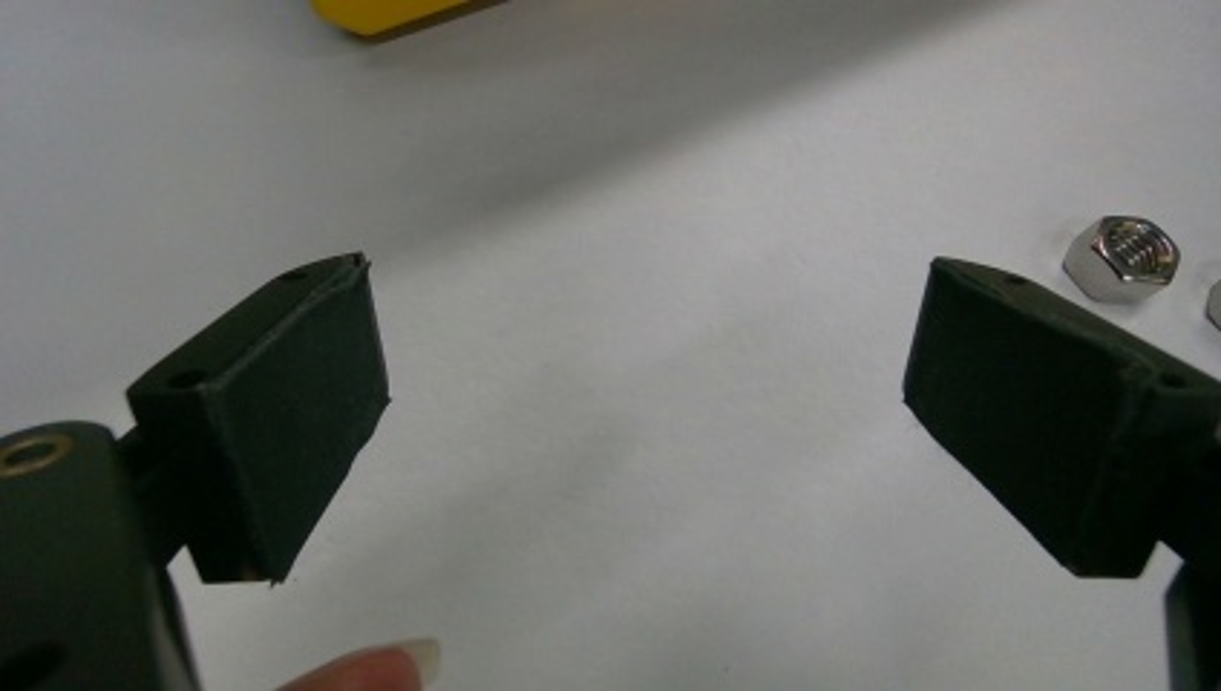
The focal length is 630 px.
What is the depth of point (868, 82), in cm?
20.5
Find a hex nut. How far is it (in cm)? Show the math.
Location: (1121, 260)
Edges: (1088, 227), (1153, 292)
Size in pixels = sqrt((1153 - 1088)^2 + (292 - 227)^2) = 92 px
Physical size: about 2.3 cm
Distance from the camera = focal length * physical size / size in pixels = 630 * 2.3 / 92 = 15.8 cm
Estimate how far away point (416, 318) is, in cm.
16.3
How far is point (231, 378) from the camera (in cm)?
6.5
